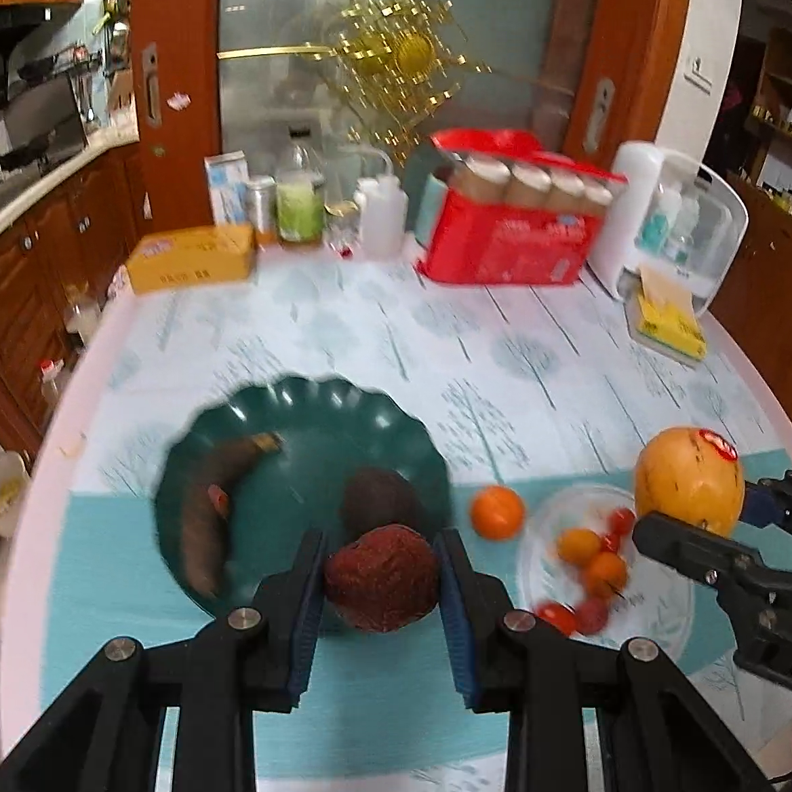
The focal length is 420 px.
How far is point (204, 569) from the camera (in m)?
0.260
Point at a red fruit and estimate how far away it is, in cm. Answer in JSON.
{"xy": [567, 615], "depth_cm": 26.9}
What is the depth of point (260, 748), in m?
0.217
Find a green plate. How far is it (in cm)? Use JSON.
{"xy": [337, 428], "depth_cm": 37.9}
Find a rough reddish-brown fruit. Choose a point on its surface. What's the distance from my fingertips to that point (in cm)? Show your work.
Where the fingertips would meet: at (373, 545), depth: about 13.1 cm
Rough reddish-brown fruit: at (378, 581), depth: about 10.2 cm
Forward = object depth - fingertip depth = 10.2 - 13.1 = -2.9 cm
Right of the fingertips: about 0.1 cm
Down from the fingertips: about 0.2 cm
Distance = sqrt(forward^2 + right^2 + down^2) = sqrt((-2.9)^2 + 0.1^2 + 0.2^2) = 2.9 cm
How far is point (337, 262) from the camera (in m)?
0.579
